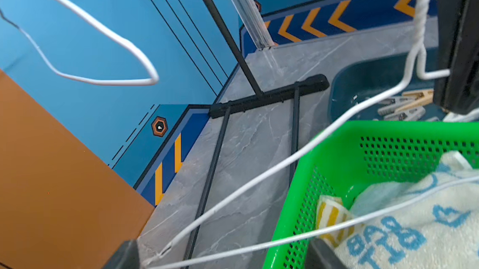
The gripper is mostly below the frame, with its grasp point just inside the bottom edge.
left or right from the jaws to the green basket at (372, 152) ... right
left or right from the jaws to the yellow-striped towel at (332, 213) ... right
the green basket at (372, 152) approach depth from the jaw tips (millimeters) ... 268
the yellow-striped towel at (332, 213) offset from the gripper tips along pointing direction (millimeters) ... 196
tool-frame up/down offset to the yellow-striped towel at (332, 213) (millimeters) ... down by 203
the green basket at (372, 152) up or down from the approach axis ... down
